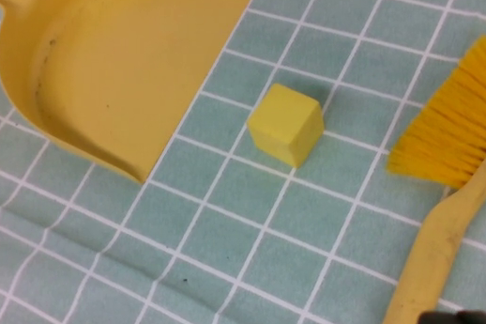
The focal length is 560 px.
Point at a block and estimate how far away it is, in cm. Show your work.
Location: (287, 123)
Edges: (258, 104), (315, 142)
Size in the image = sqrt((315 - 258)**2 + (142 - 104)**2) = 69 px
Actual size ~ 4.7 cm
Depth = focal length * actual size / size in the image = 560 * 4.7 / 69 = 38.1 cm
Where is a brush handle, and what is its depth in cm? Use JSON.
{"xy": [421, 274], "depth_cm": 31.5}
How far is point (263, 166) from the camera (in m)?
0.38
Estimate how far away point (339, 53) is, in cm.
40.1
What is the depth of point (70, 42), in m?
0.46
